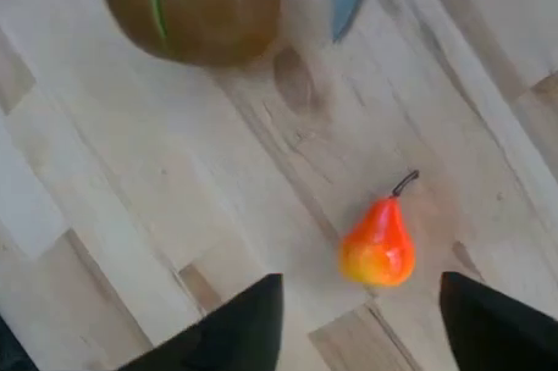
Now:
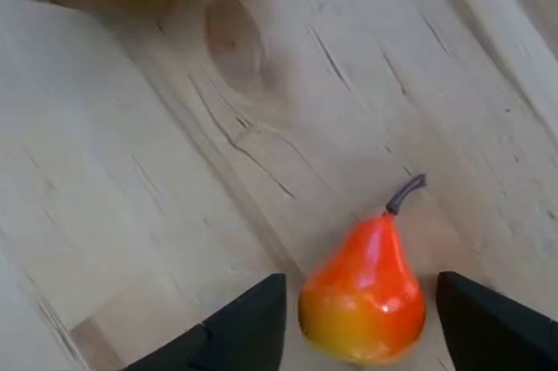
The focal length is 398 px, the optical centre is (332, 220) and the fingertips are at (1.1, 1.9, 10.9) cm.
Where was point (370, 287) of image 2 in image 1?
[380, 242]
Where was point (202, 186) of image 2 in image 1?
[270, 175]
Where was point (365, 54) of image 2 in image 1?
[381, 91]
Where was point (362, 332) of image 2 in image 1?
[375, 269]
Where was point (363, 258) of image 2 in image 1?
[376, 224]
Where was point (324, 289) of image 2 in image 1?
[351, 243]
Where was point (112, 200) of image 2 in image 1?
[208, 183]
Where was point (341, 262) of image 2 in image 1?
[362, 227]
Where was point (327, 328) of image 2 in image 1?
[355, 265]
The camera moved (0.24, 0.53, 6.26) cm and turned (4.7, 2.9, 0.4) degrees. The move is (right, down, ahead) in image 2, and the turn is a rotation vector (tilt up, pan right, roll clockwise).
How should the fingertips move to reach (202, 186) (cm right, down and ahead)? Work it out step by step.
In image 1: (270, 175)
Lens distortion: small
Without the rotation = (270, 175) rotated by (-4.7, -2.9, -0.4) degrees = (249, 208)
Disparity in x = 249 - 202 = 47 px
Pixels from centre = 249 - 332 = -83 px
Depth = (focal length * move right - pixels from centre * move ahead) / disparity = (398 * 0.24 - (-83) * 6.26) / 47 = (95.52 - (-519.58)) / 47 = 615.1 / 47 = 13.1 cm
Right of the camera = (x - centre x) * depth / focal length = (202 - 332) * 13.1 / 398 = -4.3 cm
Down from the camera = (y - centre y) * depth / focal length = (186 - 220) * 13.1 / 398 = -1.1 cm
From the fingertips = (right, down, depth) - fingertips = (-4.3, -1.1, 13.1) - (1.1, 1.9, 10.9) = (-5.4, -3.0, 2.2) cm
Between the fingers? no
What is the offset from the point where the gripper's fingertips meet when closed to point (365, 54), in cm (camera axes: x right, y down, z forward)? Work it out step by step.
In image 1: (381, 91)
Lens distortion: small
Without the rotation = (381, 91) rotated by (-4.7, -2.9, -0.4) degrees = (359, 126)
Disparity in y = 126 - 54 = 72 px
Pixels from centre = 126 - 220 = -94 px
Depth = (focal length * move down - pixels from centre * move ahead) / disparity = (398 * 0.53 - (-94) * 6.26) / 72 = (210.94 - (-588.44)) / 72 = 799.38 / 72 = 11.1 cm
Right of the camera = (x - centre x) * depth / focal length = (365 - 332) * 11.1 / 398 = 0.9 cm
Down from the camera = (y - centre y) * depth / focal length = (54 - 220) * 11.1 / 398 = -4.6 cm
From the fingertips = (right, down, depth) - fingertips = (0.9, -4.6, 11.1) - (1.1, 1.9, 10.9) = (-0.2, -6.5, 0.2) cm
Between the fingers? no
